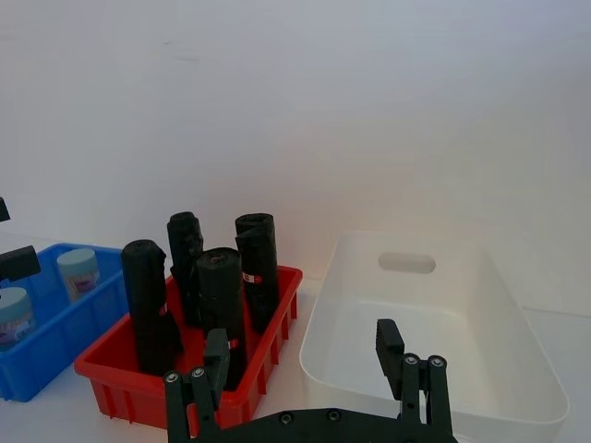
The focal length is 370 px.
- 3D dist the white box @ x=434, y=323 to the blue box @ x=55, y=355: 47.7 cm.
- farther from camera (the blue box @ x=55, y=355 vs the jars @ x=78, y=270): The jars.
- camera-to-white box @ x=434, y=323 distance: 50.0 cm.
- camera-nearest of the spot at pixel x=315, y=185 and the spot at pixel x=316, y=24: The spot at pixel x=316, y=24.
